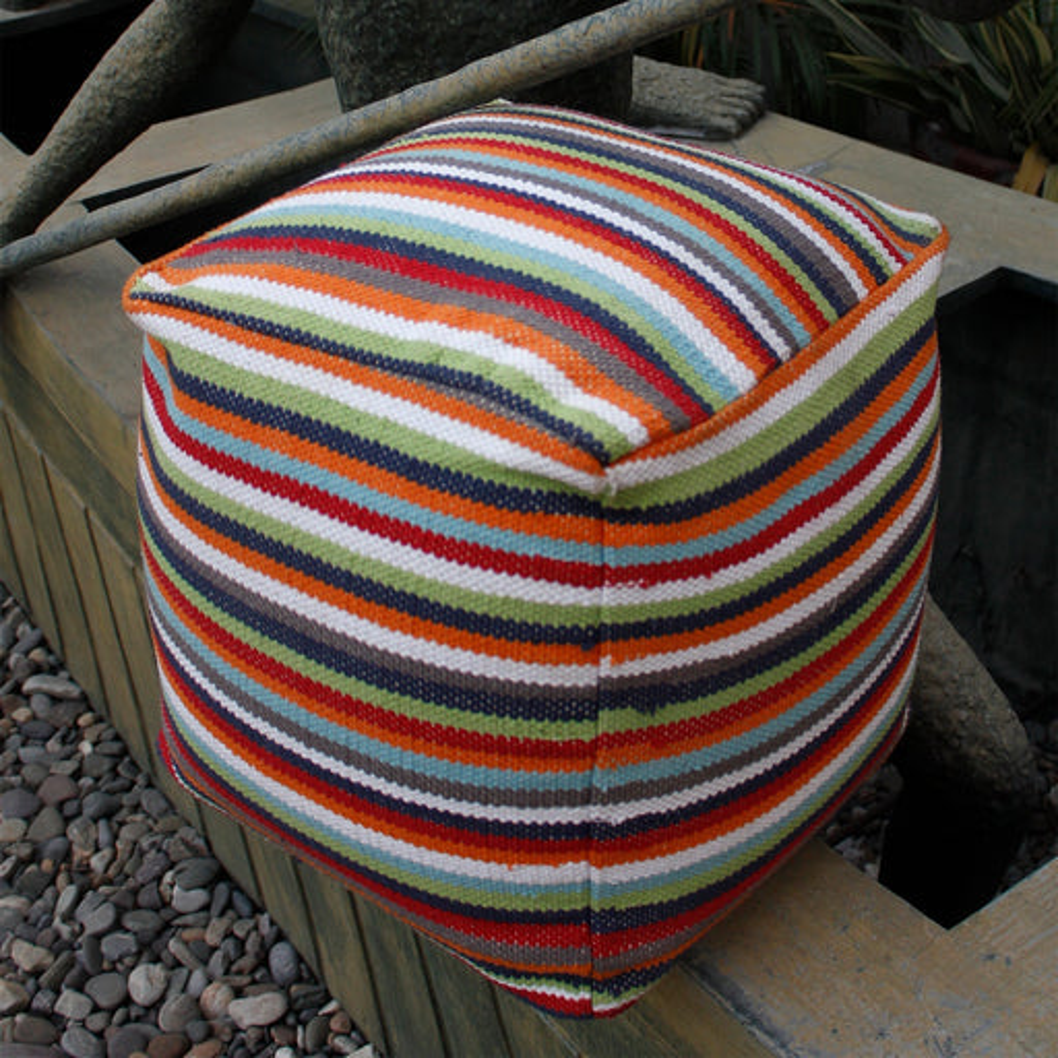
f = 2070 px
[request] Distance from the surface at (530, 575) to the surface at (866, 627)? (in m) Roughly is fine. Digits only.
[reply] 0.3
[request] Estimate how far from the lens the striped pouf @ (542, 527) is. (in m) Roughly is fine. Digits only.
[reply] 1.3
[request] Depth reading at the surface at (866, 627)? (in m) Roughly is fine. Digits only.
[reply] 1.5
